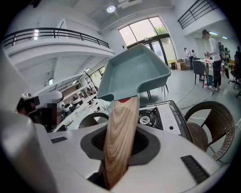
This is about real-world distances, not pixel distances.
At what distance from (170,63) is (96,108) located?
5.256 metres

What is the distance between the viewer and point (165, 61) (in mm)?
3171

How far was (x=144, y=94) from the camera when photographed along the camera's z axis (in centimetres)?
204.6

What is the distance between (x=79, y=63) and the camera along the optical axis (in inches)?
106.80

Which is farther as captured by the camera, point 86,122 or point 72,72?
point 72,72

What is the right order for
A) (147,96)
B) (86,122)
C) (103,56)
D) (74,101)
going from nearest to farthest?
(86,122)
(74,101)
(147,96)
(103,56)

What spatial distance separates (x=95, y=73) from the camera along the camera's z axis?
5.502 m

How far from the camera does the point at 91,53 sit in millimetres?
2013

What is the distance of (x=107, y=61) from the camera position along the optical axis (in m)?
4.464

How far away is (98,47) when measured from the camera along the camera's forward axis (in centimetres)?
220.5

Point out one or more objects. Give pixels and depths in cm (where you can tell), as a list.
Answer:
- handle [121, 135]
- stove [165, 112]: 31.7 cm
- tilted pan [135, 73]

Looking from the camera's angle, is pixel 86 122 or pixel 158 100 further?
pixel 158 100

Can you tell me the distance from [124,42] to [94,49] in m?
2.752

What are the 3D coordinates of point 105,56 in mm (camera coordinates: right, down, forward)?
(-979, -2319, 2985)

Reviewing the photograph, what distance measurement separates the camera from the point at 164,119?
0.284m

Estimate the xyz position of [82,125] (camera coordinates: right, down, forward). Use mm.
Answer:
(-592, 476, 729)

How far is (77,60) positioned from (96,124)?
125.97 inches

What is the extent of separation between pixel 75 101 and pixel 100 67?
183.70 inches
